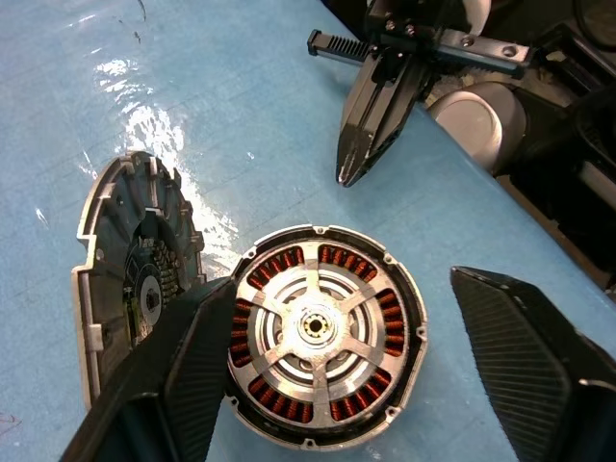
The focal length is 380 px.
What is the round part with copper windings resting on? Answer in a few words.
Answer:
A blue surface
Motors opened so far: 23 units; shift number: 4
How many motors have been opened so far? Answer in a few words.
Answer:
23 units
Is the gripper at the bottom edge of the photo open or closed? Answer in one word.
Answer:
Open
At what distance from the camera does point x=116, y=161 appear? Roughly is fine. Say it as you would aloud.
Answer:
Eleven centimetres.
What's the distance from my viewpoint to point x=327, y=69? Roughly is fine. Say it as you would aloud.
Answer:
Twenty-six centimetres.
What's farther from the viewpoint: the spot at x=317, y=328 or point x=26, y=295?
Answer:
Point x=26, y=295.
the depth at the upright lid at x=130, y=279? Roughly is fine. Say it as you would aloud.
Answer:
Eleven centimetres.
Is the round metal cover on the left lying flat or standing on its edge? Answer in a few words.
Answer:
Standing on its edge
